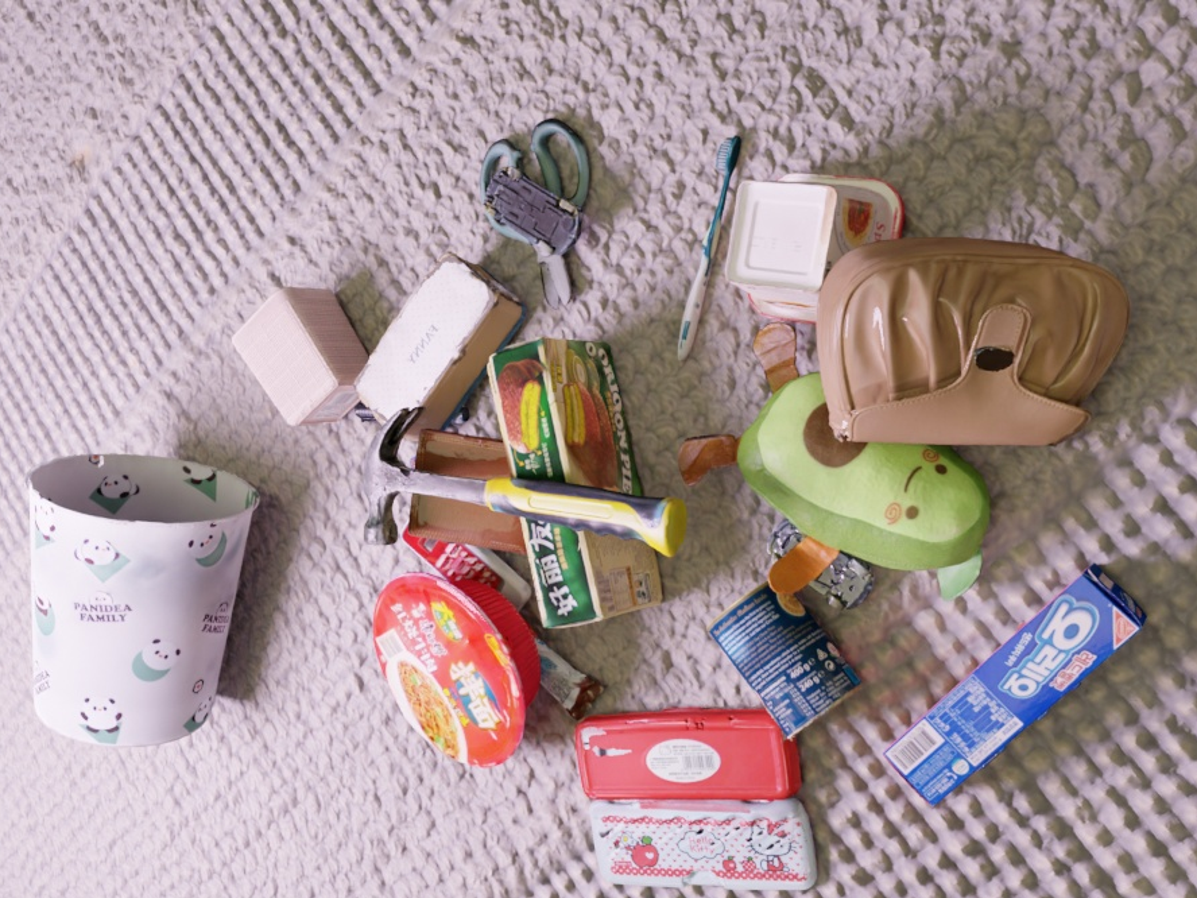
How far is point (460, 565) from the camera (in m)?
1.149
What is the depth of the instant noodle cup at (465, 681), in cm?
113.6
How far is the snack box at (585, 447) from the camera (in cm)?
105.9
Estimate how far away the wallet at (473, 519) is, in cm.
111.8
